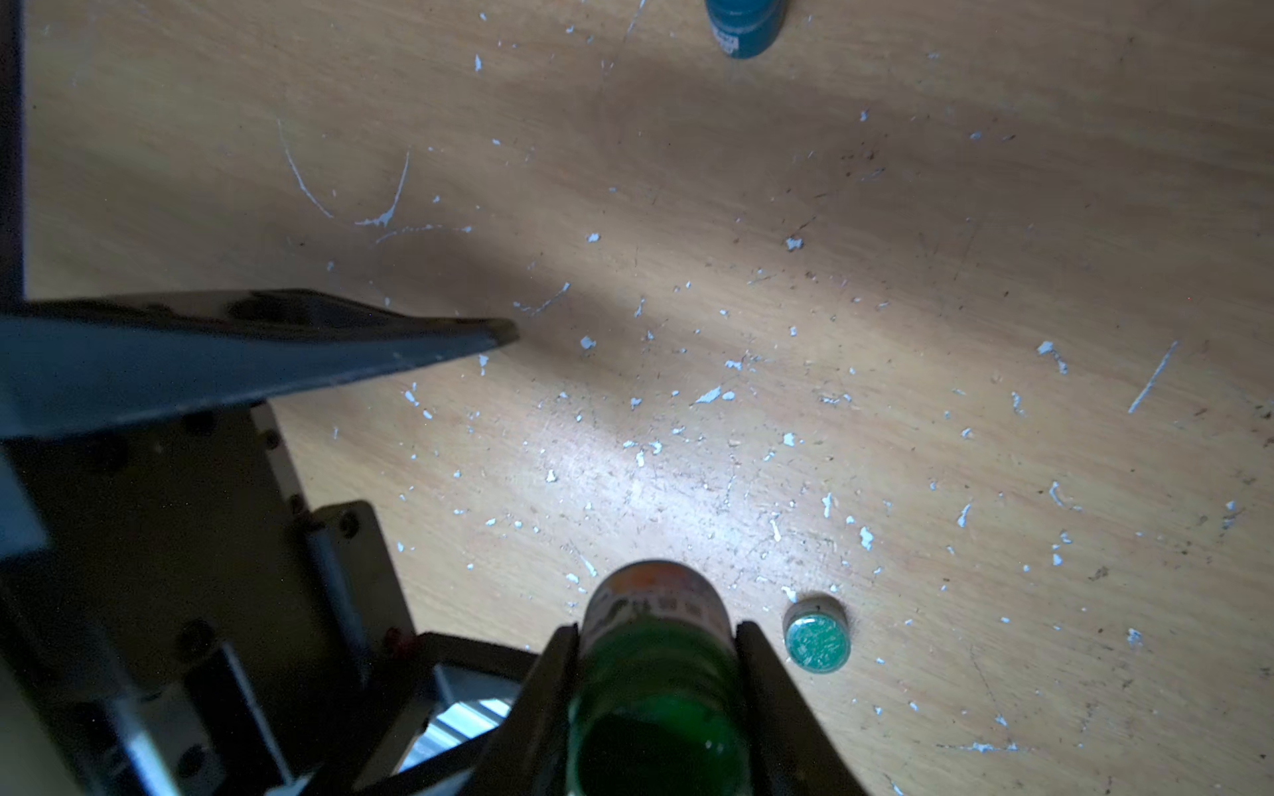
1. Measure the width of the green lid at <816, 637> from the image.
3.2 centimetres.
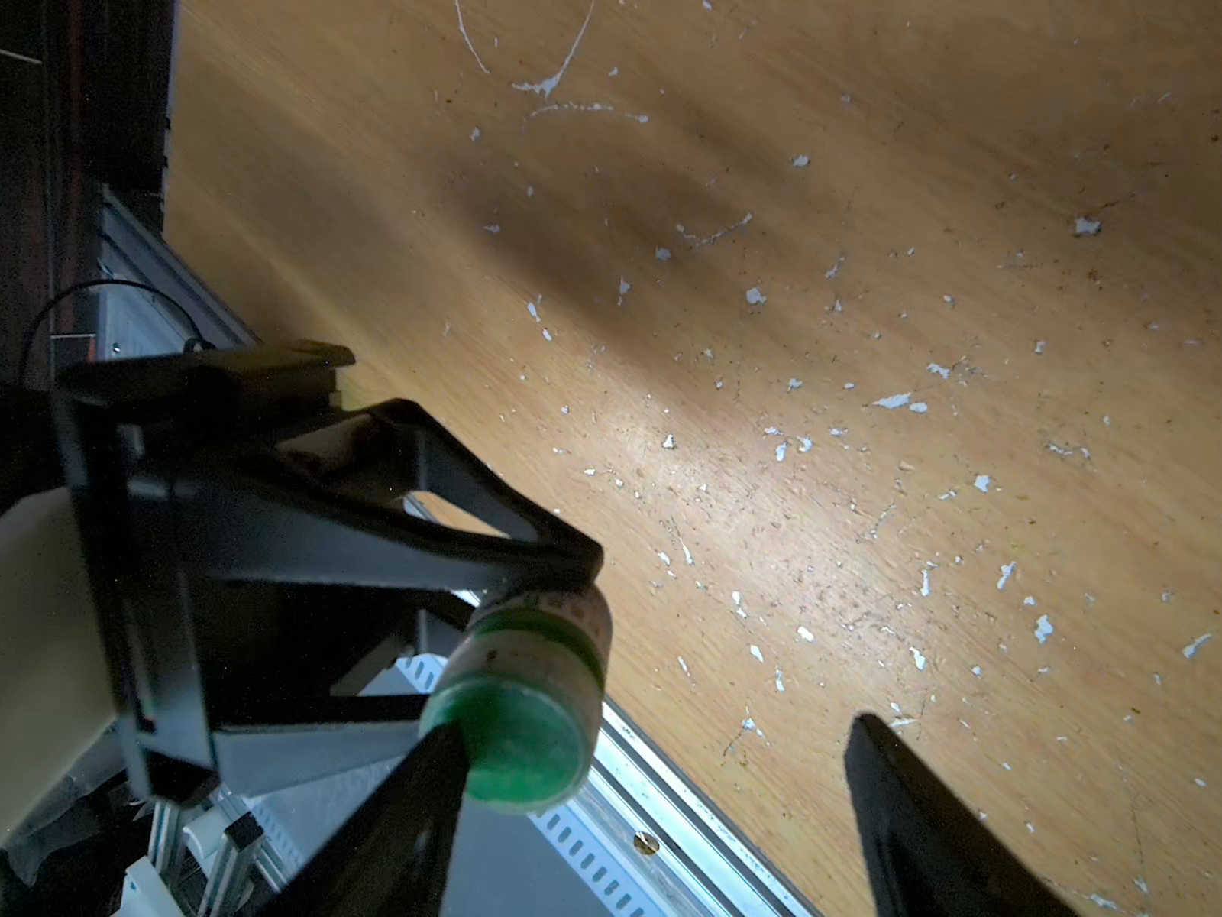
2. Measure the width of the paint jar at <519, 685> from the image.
3.0 centimetres.
